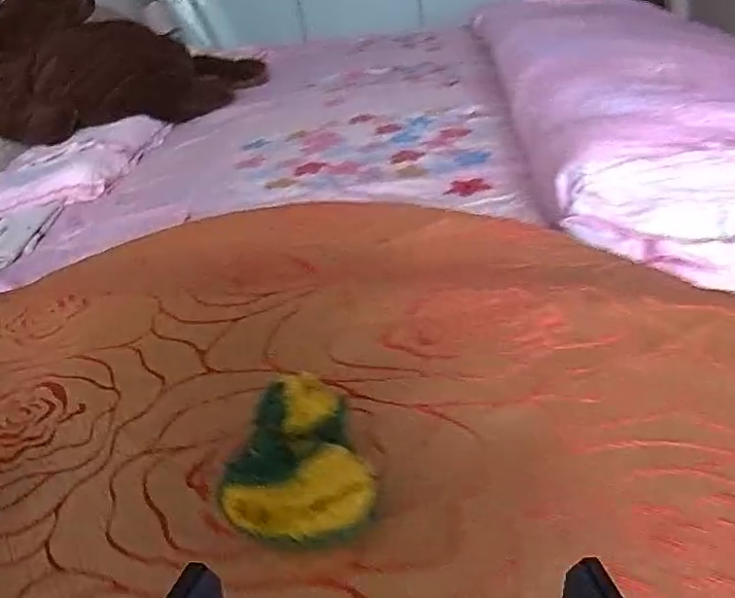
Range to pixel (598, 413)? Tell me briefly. About 215 millimetres.
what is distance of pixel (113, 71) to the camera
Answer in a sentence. It's 1310 millimetres away.
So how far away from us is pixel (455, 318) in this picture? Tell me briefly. Roughly 279 millimetres.
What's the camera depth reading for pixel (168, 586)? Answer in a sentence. Pixel (168, 586) sits about 173 millimetres away.
